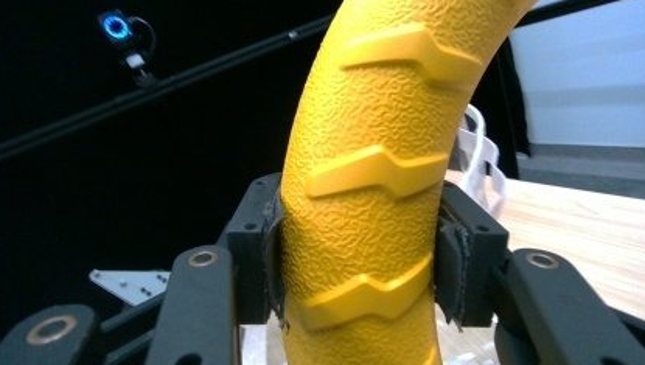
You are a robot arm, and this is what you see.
Tell me the distance from the viewpoint to pixel (495, 263). Answer in a sentence.

The depth is 7.5 cm.

Tell me the distance from the viewpoint to pixel (81, 277). Answer in a sentence.

The depth is 110.1 cm.

Tell me the distance from the viewpoint to pixel (95, 45). Answer in a sentence.

The depth is 100.6 cm.

Tell me the distance from the viewpoint to pixel (66, 213). Answer in a sentence.

The depth is 105.3 cm.

Tell me the distance from the viewpoint to pixel (137, 50). Answer in a sentence.

The depth is 103.8 cm.

